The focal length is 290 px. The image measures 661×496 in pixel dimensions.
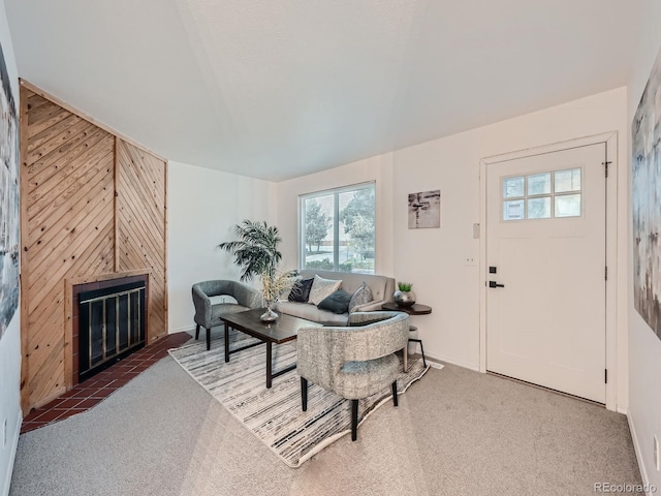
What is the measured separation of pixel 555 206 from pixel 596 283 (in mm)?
722

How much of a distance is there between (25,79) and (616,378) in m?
5.10

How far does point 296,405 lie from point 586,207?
2.91 meters

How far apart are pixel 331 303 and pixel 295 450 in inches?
75.8

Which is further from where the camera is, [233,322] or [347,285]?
[347,285]

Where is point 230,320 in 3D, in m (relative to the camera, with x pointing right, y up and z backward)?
(-1.05, -0.77, -3.04)

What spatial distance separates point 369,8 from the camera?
4.83 feet

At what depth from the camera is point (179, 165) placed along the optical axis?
4.27m

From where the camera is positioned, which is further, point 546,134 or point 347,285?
point 347,285

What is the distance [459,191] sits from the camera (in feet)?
10.3

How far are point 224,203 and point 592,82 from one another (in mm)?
4647

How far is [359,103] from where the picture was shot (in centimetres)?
248

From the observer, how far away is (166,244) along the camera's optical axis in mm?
4109

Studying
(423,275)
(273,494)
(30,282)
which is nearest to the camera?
(273,494)

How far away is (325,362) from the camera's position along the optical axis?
2008 millimetres

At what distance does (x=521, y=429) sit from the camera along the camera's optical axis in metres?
2.05

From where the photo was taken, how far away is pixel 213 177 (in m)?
4.69

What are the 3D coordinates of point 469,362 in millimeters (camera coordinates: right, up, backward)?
(1486, -1221, -3072)

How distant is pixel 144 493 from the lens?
1.53 meters

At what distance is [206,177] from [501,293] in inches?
173

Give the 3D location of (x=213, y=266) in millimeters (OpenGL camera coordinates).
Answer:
(-1929, -297, -4727)

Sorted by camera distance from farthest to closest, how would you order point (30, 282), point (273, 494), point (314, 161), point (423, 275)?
point (314, 161) → point (423, 275) → point (30, 282) → point (273, 494)

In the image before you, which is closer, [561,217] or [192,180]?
[561,217]
